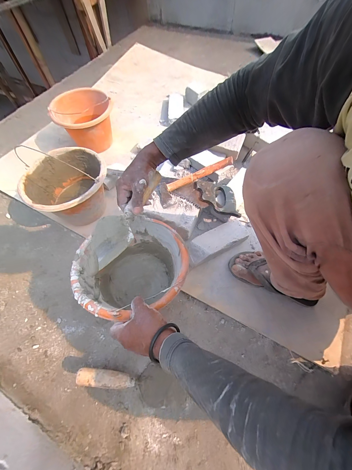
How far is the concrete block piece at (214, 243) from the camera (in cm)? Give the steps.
Edge pixels: (189, 255), (245, 226)
Actual size ≈ 20.0 cm
Size in pixels = √((245 − 189)² + (255 − 226)²) = 63 px
Focal length ≈ 190 px
Distance from the camera = focal length × actual size ÷ size in pixels = 190 × 20.0 ÷ 63 = 60.3 cm
